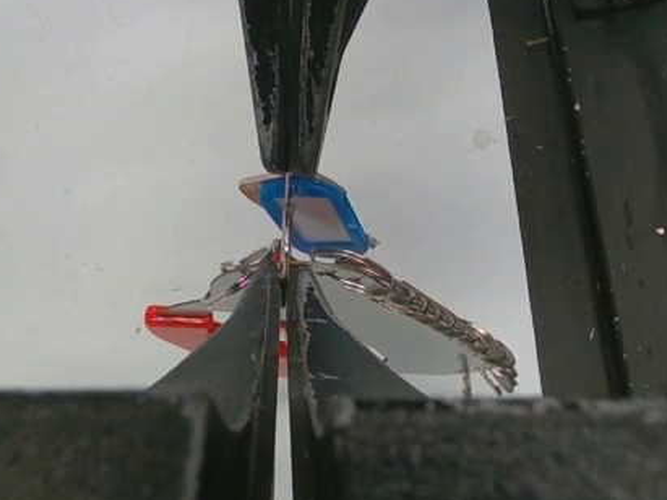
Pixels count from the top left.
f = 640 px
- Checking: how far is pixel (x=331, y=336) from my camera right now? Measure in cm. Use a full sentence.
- The range from the camera to pixel (x=331, y=336) is 10.1 cm.
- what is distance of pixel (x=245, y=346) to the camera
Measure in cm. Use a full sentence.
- The distance from the camera to pixel (x=245, y=346) is 9.6 cm.
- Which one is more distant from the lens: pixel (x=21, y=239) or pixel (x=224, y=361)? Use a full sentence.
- Comparing pixel (x=224, y=361) and pixel (x=21, y=239), the more distant object is pixel (x=21, y=239).
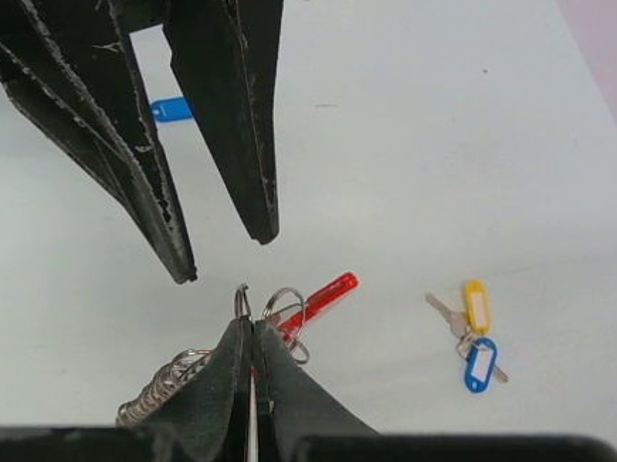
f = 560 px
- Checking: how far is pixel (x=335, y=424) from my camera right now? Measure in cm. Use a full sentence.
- The range from the camera to pixel (x=335, y=424) is 7.8 cm.
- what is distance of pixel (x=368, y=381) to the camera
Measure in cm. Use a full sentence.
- The distance from the camera to pixel (x=368, y=381) is 43.4 cm.
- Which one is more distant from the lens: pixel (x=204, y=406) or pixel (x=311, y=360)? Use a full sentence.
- Comparing pixel (x=311, y=360) and pixel (x=204, y=406), the more distant object is pixel (x=311, y=360).
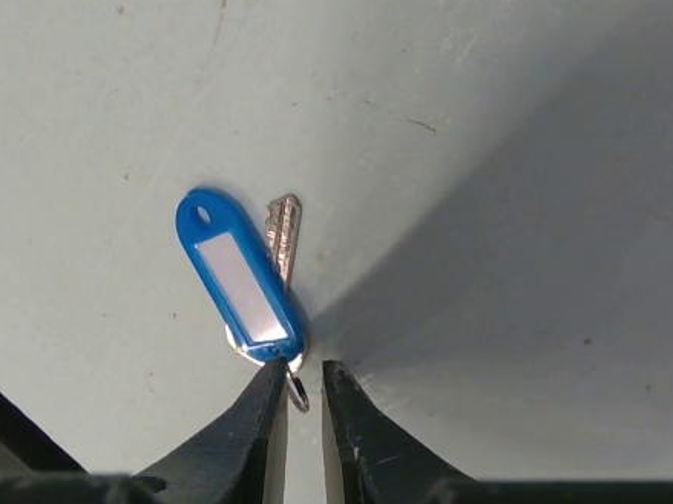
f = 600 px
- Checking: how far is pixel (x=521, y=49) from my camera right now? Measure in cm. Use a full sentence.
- The range from the camera to pixel (x=521, y=49) is 10.2 cm.
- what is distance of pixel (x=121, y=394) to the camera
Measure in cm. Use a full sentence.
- The distance from the camera to pixel (x=121, y=394) is 21.3 cm.
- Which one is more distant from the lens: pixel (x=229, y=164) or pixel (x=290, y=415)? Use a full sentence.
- Comparing pixel (x=290, y=415) and pixel (x=229, y=164), the more distant object is pixel (x=290, y=415).
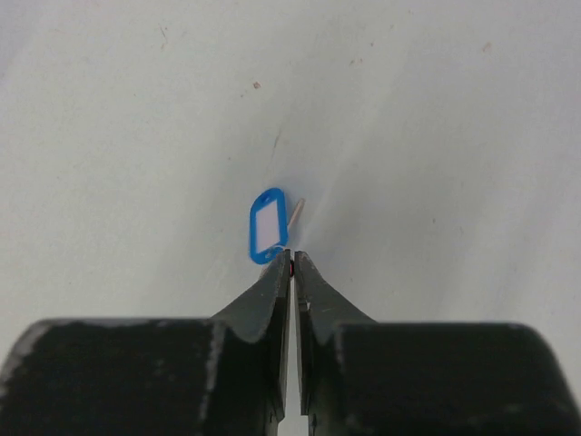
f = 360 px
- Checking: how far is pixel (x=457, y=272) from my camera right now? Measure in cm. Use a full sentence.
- The range from the camera to pixel (x=457, y=272) is 18.5 cm.
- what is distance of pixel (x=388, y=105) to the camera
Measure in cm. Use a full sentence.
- The distance from the camera to pixel (x=388, y=105) is 20.1 cm.
